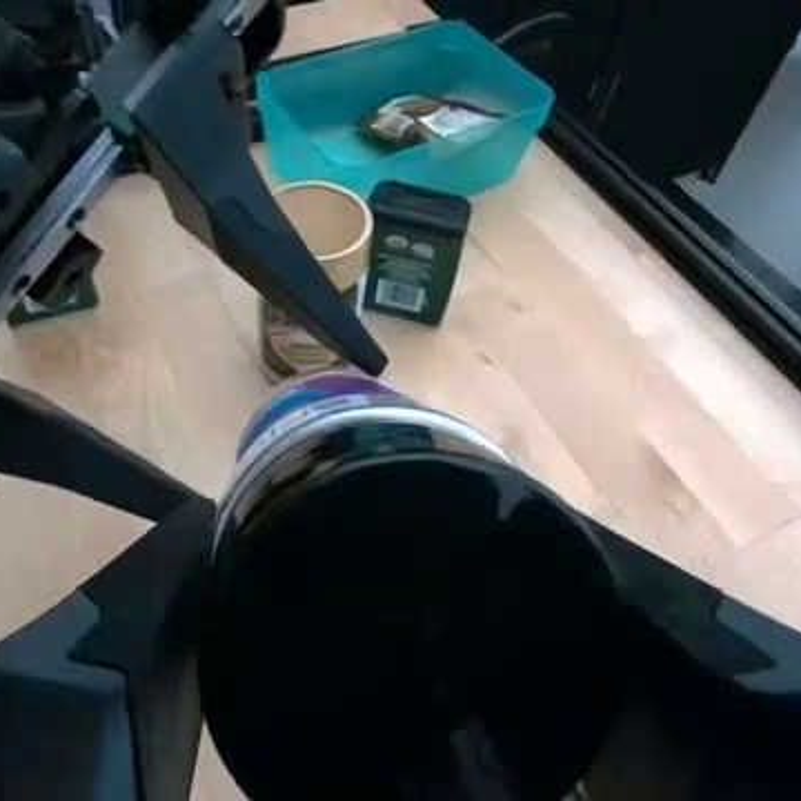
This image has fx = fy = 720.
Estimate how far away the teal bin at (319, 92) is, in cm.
50.8
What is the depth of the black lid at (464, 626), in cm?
7.5
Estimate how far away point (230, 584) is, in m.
0.07
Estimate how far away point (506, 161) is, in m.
0.52
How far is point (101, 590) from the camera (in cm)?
7.4
